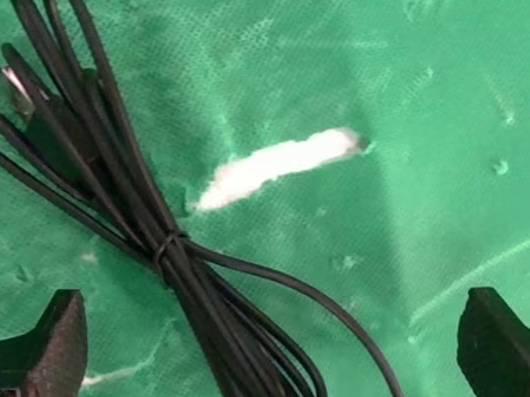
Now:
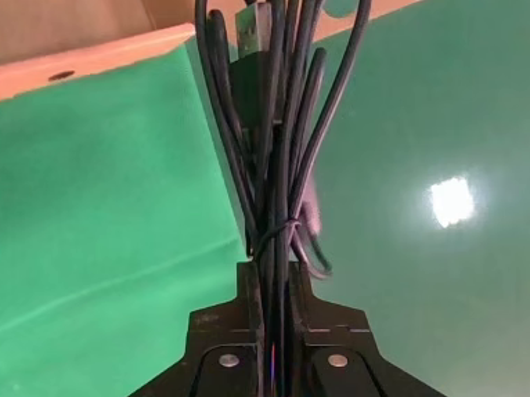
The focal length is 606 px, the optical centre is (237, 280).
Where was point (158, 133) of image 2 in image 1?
out of view
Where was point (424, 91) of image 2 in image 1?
out of view
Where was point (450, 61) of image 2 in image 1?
out of view
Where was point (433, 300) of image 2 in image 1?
out of view
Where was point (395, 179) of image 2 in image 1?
out of view
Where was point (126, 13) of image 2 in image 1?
out of view
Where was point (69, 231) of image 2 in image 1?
out of view
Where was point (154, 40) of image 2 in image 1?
out of view
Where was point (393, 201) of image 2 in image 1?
out of view
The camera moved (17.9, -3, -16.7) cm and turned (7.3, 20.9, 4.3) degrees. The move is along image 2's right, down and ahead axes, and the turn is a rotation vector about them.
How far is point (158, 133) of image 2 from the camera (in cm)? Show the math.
Match in image 1: out of view, so can't triangulate
Depth ≈ 43.6 cm
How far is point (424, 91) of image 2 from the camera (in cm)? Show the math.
Match in image 1: out of view, so can't triangulate
Depth ≈ 59.5 cm
